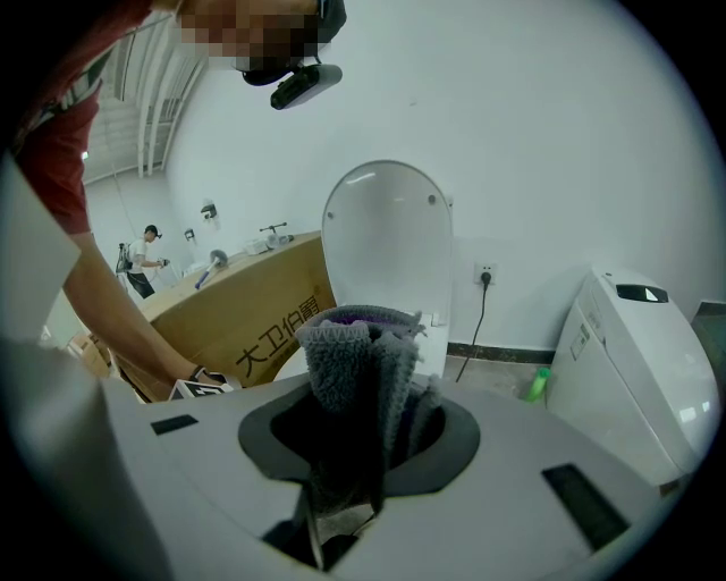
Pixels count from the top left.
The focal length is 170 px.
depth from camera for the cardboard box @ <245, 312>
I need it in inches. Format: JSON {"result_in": 15.7}
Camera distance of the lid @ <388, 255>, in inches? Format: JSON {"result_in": 17.1}
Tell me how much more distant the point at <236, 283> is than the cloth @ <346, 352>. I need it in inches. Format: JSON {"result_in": 12.2}
